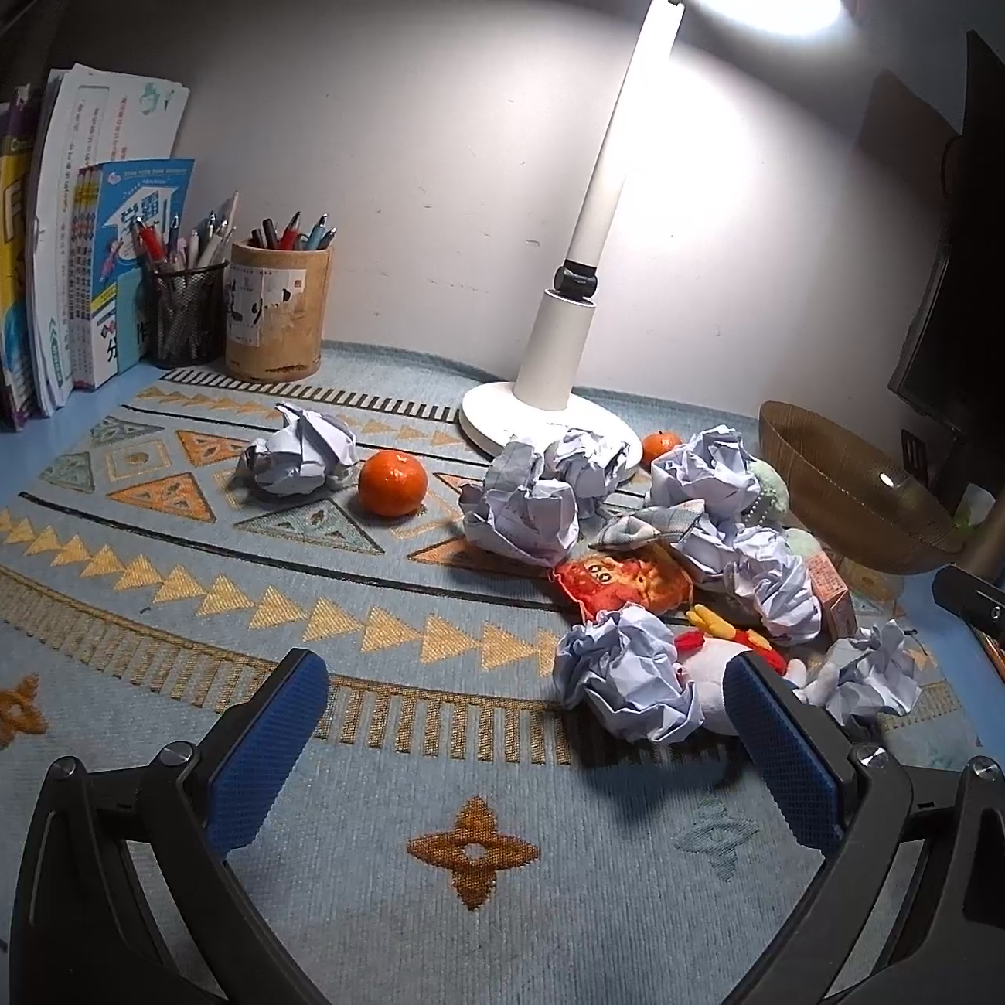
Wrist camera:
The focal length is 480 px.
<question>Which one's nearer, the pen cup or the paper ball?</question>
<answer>Comparing the pen cup with the paper ball, the nearer to the camera is the paper ball.</answer>
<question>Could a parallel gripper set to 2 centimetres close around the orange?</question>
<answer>no</answer>
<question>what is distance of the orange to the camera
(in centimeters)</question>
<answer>The range from the camera to the orange is 25 centimetres.</answer>
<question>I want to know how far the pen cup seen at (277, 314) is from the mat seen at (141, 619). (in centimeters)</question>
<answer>The distance from the pen cup to the mat is 28 centimetres.</answer>
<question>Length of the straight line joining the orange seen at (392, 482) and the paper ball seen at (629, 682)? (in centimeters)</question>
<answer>As the crow flies, the orange to the paper ball is 16 centimetres.</answer>
